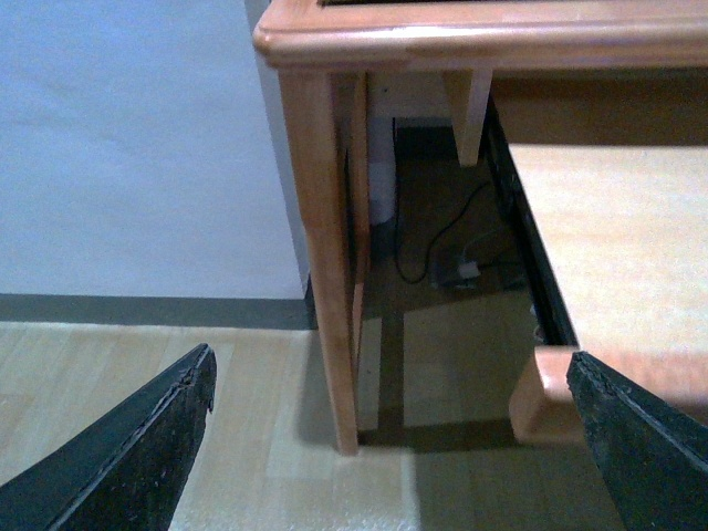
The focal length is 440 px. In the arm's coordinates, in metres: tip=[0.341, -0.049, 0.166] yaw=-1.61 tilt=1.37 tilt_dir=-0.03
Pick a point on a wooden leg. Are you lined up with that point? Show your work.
Wooden leg: pixel (308, 91)
Spot straight below the gripper: (383, 500)
Error right in the image: about -0.042 m
Error up in the image: about 0.251 m
Image right, in the arm's axes = (cos(yaw), sin(yaw)) = (cos(-1.61), sin(-1.61)) = (-0.039, -0.999)
Image up, in the arm's axes = (-sin(yaw), cos(yaw)) = (0.999, -0.039)
Move = error right * image right + error up * image up = -0.042 * (-0.039, -0.999) + 0.251 * (0.999, -0.039) = (0.252, 0.032) m
Target = tip + move = (0.341, -0.049) + (0.252, 0.032) = (0.593, -0.017) m
Length of the move = sqrt(0.252^2 + 0.032^2) = 0.254 m
Lined up (within 0.02 m)? 0.254 >= 0.02, so no
